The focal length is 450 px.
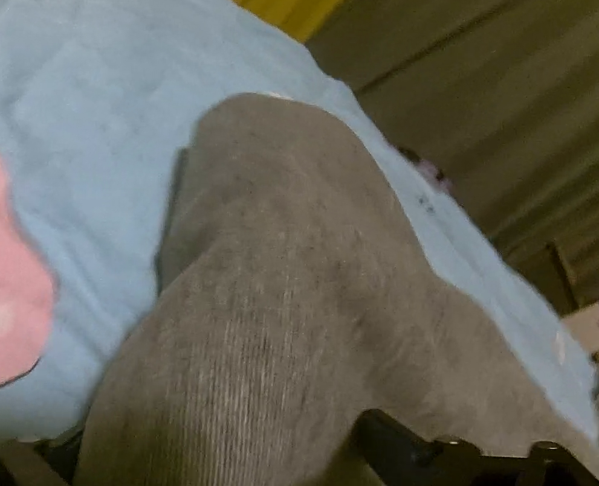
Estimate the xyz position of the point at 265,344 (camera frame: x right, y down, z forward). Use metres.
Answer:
(-0.009, 0.028, 0.124)

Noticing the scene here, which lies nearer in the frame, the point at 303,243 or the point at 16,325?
the point at 16,325

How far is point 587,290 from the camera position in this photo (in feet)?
4.175

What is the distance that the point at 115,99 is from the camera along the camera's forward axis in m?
0.193

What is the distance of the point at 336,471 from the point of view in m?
0.121

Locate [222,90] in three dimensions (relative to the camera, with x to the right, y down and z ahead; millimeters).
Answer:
(-44, -94, 262)

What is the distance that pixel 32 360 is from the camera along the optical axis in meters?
0.109

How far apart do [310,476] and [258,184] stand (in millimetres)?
97

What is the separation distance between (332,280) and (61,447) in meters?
0.098

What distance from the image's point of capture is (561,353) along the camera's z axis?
56.2 centimetres

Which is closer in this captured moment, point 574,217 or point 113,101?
point 113,101

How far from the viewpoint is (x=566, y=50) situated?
0.927 metres

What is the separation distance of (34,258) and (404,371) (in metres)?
0.130

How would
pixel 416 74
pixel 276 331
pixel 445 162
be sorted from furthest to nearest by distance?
1. pixel 445 162
2. pixel 416 74
3. pixel 276 331

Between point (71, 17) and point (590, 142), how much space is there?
1.275 metres

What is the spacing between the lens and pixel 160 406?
10.6 cm

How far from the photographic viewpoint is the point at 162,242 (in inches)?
6.65

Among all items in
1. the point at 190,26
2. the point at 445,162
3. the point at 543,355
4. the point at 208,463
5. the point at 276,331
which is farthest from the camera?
the point at 445,162

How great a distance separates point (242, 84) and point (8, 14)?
0.156 meters

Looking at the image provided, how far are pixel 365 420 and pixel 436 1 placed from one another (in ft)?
3.420

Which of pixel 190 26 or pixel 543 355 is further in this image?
pixel 543 355

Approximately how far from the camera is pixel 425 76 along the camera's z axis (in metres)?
1.034

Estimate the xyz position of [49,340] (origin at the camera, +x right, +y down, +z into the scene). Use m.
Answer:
(-0.074, 0.028, 0.117)
